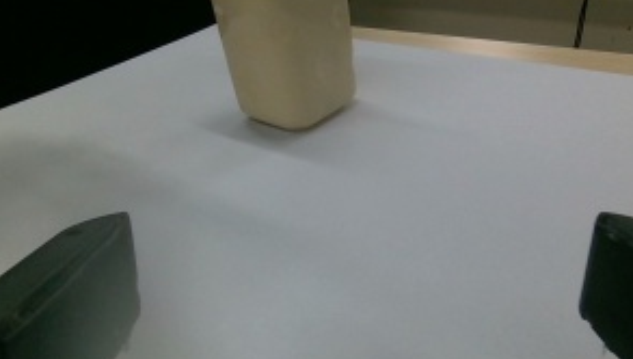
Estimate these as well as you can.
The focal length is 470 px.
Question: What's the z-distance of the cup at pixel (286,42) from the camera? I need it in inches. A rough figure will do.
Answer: approximately 13 inches

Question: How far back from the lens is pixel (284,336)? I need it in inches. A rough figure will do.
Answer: approximately 8 inches

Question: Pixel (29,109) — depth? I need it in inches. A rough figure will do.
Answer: approximately 21 inches

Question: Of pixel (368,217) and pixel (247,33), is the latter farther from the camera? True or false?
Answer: true

